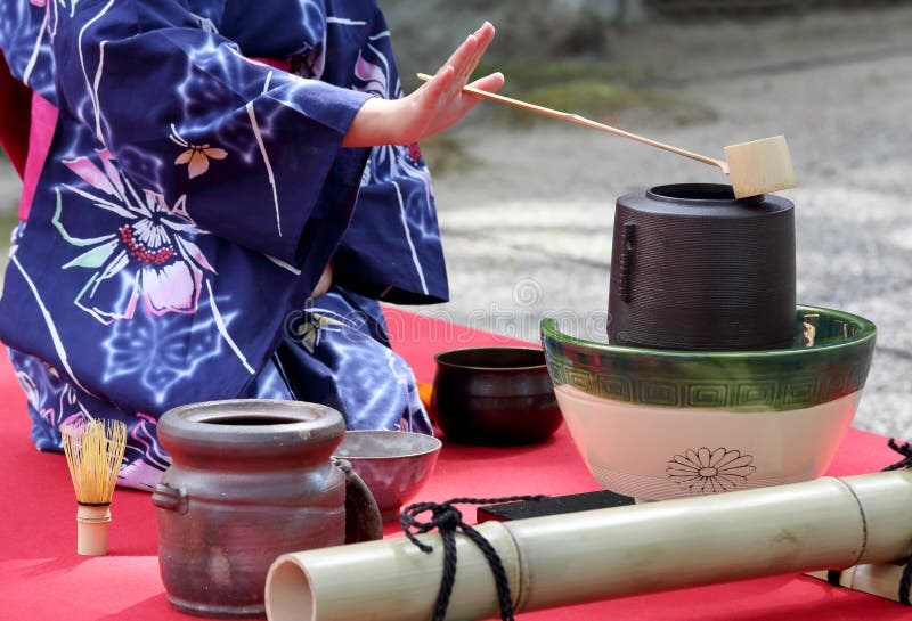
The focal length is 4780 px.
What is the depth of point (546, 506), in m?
3.894
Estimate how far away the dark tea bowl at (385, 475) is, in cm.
396.3
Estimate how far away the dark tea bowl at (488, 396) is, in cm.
420.2
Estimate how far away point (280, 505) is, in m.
3.724
